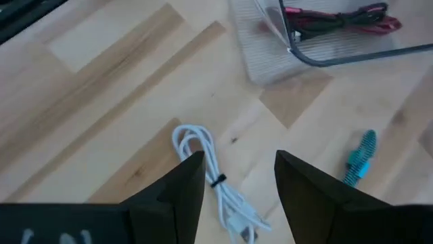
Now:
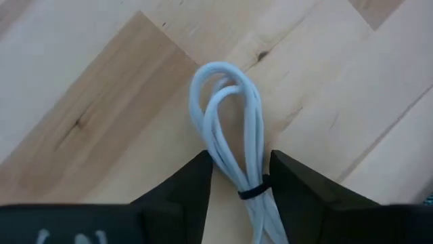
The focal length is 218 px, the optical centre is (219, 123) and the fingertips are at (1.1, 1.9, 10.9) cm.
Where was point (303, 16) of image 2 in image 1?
[253, 122]
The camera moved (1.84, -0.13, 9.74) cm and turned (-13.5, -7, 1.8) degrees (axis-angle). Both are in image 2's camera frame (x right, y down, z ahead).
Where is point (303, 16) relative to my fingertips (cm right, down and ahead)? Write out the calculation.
In image 1: (253, 122)
Lens distortion: small
Corrected for the turn = (253, 122) rotated by (13.5, 7, -1.8) degrees = (282, 67)
Disparity in y = 67 − 16 = 51 px
Pixels from centre = 67 − 123 = -56 px
Depth = (focal length × move down − pixels from centre × move ahead) ÷ disparity = (218 × (-0.13) − (-56) × 9.74) ÷ 51 = (-28.34 − (-545.44)) ÷ 51 = 517.1 ÷ 51 = 10.1 cm
Right of the camera = (x − centre x) × depth ÷ focal length = (303 − 219) × 10.1 ÷ 218 = 3.9 cm
Down from the camera = (y − centre y) × depth ÷ focal length = (16 − 123) × 10.1 ÷ 218 = -5.0 cm
From the fingertips = (right, down, depth) − fingertips = (3.9, -5.0, 10.1) − (1.1, 1.9, 10.9) = (2.8, -6.9, -0.8) cm
Between the fingers? no
